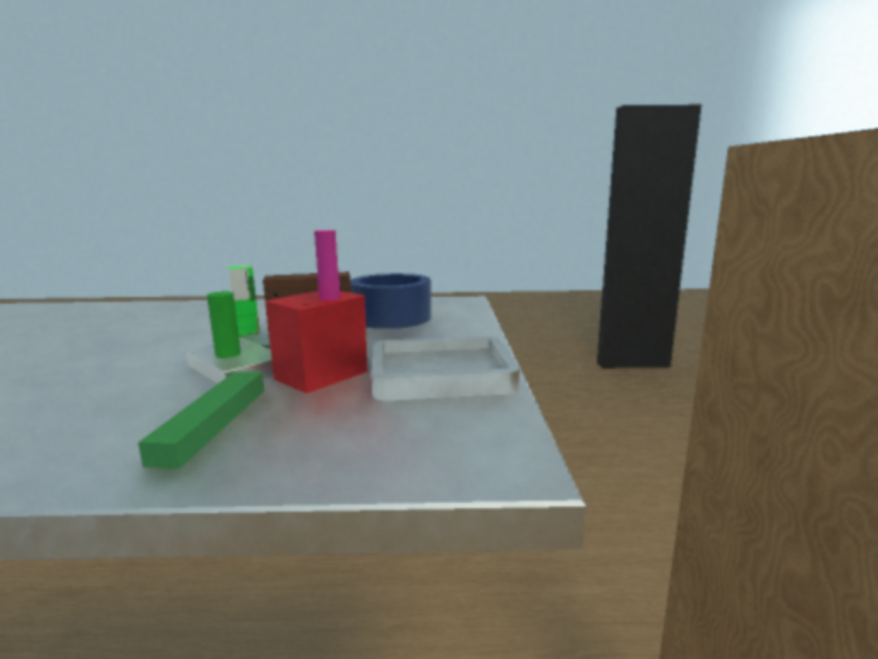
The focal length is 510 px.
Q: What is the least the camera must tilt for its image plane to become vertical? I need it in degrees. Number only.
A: 16
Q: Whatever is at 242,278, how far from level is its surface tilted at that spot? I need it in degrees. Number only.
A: 90
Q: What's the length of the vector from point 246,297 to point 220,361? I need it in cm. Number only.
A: 13.8
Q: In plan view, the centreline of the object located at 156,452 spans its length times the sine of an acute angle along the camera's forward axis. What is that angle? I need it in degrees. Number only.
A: 84
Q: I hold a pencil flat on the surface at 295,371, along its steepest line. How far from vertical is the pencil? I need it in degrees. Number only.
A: 0
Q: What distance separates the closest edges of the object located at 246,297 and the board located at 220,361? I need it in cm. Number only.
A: 6.4
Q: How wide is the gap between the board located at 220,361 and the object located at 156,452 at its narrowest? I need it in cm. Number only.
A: 0.8
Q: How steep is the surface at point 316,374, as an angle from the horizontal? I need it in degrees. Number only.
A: 90
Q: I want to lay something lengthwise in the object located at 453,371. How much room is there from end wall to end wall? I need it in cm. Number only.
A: 10.1
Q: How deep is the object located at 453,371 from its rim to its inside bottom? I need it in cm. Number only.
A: 1.0
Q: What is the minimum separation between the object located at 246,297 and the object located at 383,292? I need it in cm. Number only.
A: 10.6
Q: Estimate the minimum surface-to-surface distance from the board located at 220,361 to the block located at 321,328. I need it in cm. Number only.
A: 0.8
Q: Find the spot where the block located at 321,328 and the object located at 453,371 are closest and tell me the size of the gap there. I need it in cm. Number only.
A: 0.5
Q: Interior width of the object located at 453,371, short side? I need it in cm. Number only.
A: 8.3
